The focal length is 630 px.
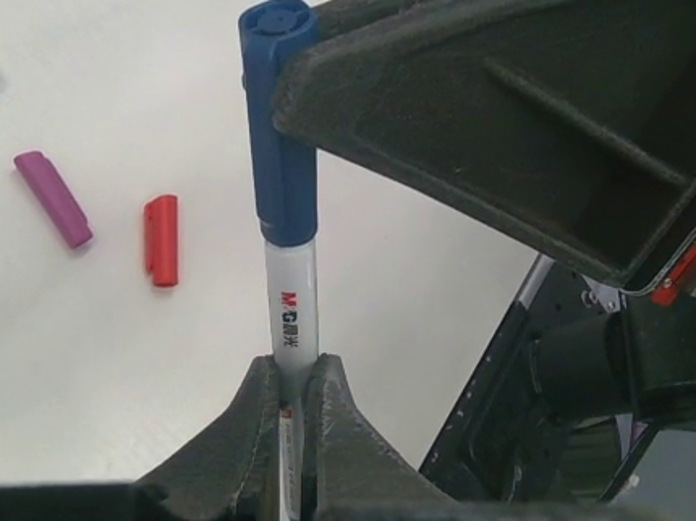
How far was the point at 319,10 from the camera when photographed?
0.348 feet

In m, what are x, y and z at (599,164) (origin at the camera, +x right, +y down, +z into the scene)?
(0.050, -0.019, 0.126)

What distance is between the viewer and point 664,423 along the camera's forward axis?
334 millimetres

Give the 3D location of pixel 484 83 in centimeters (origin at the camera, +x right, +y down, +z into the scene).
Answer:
(2.3, -3.0, 10.8)

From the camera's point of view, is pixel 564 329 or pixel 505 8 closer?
pixel 505 8

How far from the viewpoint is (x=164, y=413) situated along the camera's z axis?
26.3 cm

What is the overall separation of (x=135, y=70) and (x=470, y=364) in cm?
25.8

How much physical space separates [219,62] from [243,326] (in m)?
0.144

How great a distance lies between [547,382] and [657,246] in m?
0.292

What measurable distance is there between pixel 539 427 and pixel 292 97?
1.182 feet

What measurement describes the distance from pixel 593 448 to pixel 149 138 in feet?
1.153

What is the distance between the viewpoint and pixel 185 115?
314 mm

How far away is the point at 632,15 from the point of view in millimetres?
111

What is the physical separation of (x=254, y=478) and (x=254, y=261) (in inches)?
9.47

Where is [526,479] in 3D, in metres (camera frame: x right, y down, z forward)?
(0.110, 0.135, 0.386)

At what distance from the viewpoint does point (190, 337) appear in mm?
281

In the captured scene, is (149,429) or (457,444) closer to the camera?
(149,429)

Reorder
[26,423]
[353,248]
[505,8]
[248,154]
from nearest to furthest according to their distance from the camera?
[505,8]
[26,423]
[248,154]
[353,248]

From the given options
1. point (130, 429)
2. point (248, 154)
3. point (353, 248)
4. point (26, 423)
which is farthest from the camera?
point (353, 248)

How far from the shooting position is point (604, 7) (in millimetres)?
109

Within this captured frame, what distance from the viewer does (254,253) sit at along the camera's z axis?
0.317 metres

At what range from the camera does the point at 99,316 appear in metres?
0.258

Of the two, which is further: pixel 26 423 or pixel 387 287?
pixel 387 287
